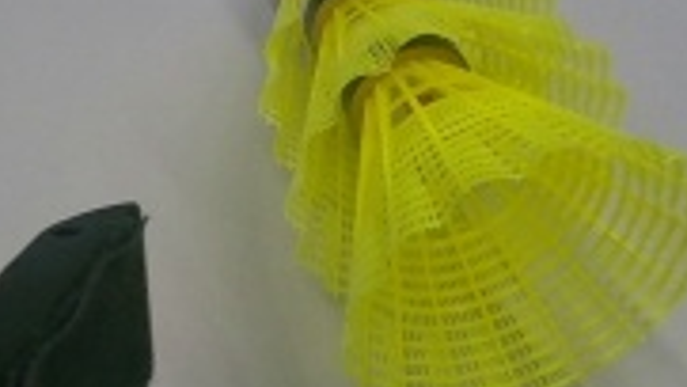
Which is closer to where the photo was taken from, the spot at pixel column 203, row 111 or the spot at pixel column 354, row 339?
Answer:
The spot at pixel column 354, row 339
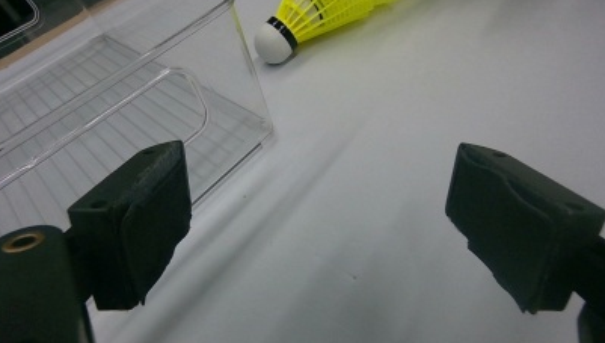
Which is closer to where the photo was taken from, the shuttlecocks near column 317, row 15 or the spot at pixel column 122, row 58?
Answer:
The shuttlecocks near column 317, row 15
